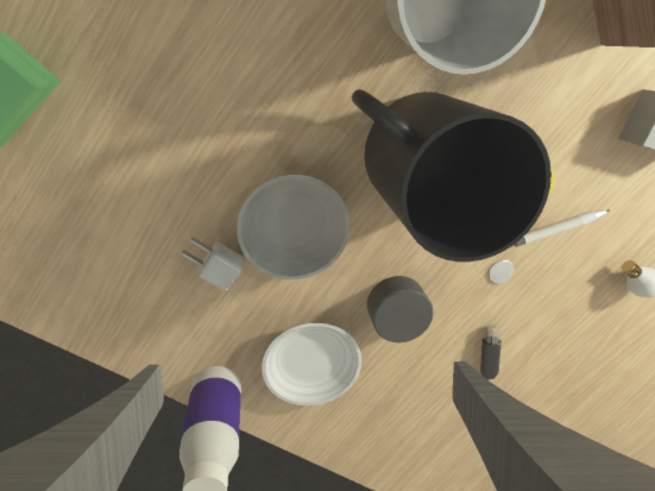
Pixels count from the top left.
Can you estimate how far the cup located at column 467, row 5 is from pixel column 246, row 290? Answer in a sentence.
The straight-line distance between pixel column 246, row 290 and the cup located at column 467, row 5 is 26.8cm.
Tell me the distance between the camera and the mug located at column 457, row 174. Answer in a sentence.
As far as I can tell, the mug located at column 457, row 174 is 37.5cm from the camera.
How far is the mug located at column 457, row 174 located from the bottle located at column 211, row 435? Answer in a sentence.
distance from the mug located at column 457, row 174 to the bottle located at column 211, row 435 is roughly 27.0cm
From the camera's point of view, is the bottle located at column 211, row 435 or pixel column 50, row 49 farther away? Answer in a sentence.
Ranking pixel column 50, row 49 and the bottle located at column 211, row 435 by depth, the farther comes out as the bottle located at column 211, row 435.
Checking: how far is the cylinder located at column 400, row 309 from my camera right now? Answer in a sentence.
The distance between the lens and the cylinder located at column 400, row 309 is 39.2cm.
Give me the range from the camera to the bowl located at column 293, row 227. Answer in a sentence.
The z-distance from the camera to the bowl located at column 293, row 227 is 37.4cm.
